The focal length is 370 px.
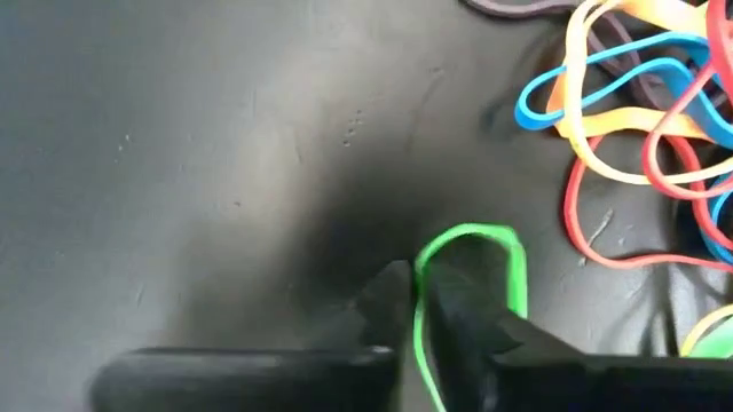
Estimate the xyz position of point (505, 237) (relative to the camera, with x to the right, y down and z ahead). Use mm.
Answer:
(40, 8, 109)

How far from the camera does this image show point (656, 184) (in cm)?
9.8

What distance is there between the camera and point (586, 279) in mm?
113

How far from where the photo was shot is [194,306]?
106mm

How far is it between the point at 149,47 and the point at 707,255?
17.3 centimetres

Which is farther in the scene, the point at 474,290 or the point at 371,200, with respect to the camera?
the point at 371,200

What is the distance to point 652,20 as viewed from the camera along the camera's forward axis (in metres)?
0.097

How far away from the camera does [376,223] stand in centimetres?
10.6

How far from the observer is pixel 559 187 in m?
0.109

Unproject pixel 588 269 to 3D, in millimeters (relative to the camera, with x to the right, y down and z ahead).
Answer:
(67, 18, 113)

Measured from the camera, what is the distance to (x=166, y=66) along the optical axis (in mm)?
97

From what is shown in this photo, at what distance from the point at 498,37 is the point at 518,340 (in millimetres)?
82

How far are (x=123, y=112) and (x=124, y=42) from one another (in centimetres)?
1.8

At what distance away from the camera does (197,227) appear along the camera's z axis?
103mm

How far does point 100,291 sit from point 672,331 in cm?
17.4
